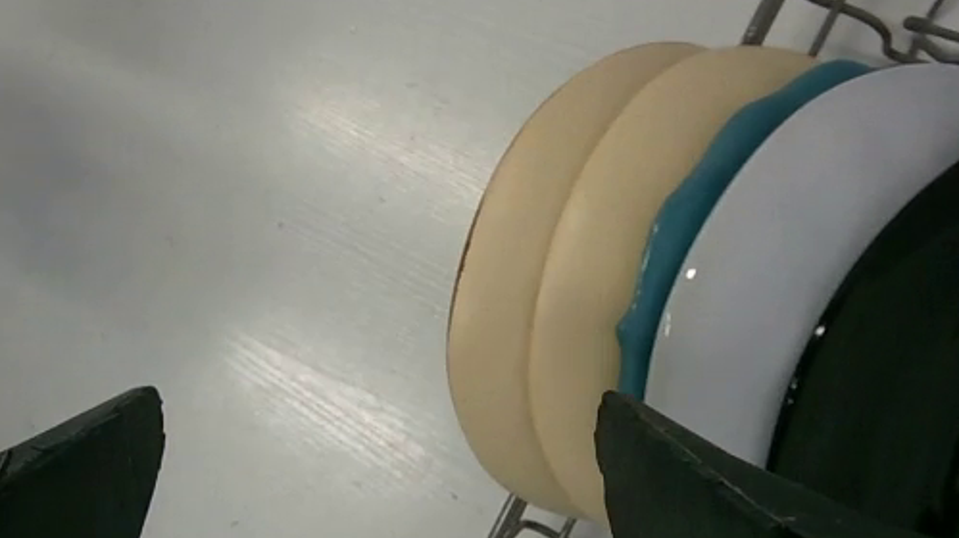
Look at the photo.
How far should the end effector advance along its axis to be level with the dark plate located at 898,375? around 46 mm
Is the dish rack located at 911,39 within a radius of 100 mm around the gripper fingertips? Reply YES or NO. NO
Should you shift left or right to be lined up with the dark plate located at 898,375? right
